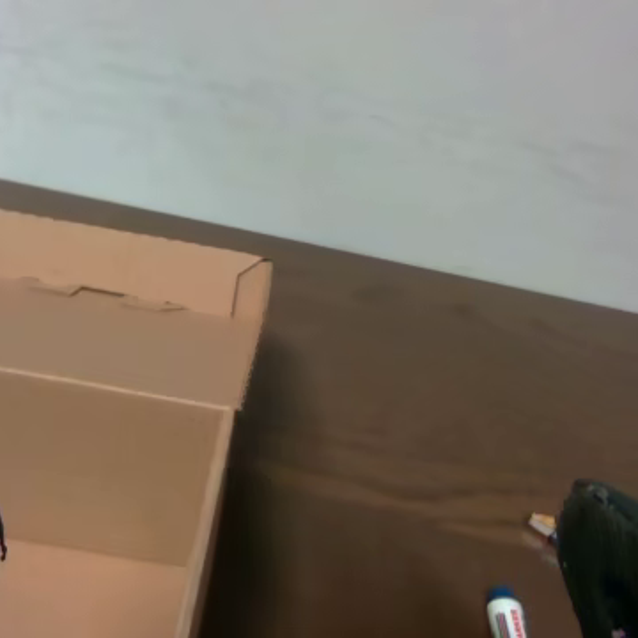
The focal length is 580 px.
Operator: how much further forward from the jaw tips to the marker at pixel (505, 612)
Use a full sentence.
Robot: The forward distance from the fingertips along the approach axis to the marker at pixel (505, 612) is 11.0 centimeters.
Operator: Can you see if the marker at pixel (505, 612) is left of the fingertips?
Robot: no
